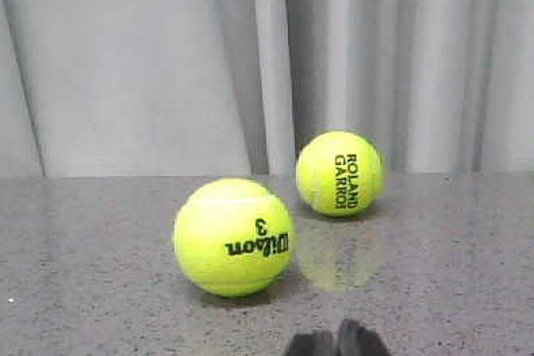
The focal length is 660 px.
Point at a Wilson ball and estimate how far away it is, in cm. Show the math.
Position in the image: (231, 228)
Endpoints: (173, 237), (292, 237)
Apparent size = 292 - 173 = 119 px
Actual size ≈ 6.6 cm
Distance from the camera = focal length * actual size / apparent size = 660 * 6.6 / 119 = 36.6 cm
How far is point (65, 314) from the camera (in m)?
0.369
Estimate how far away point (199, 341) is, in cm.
34.0
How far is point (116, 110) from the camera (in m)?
0.633
